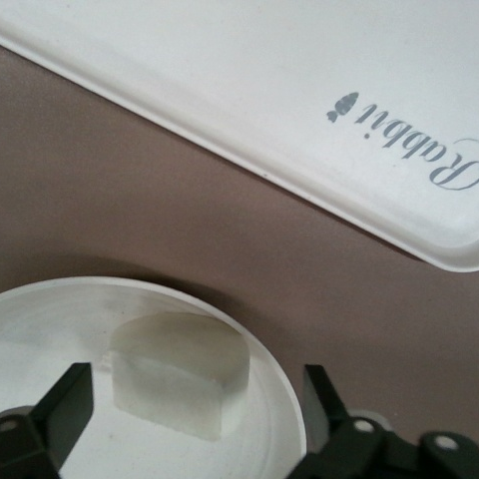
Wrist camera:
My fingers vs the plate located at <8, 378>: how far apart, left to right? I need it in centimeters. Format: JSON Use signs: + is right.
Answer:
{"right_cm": -9.3}
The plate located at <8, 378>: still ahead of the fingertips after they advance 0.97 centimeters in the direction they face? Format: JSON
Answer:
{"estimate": true}
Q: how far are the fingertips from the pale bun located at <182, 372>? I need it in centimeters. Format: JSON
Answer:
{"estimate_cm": 1.6}
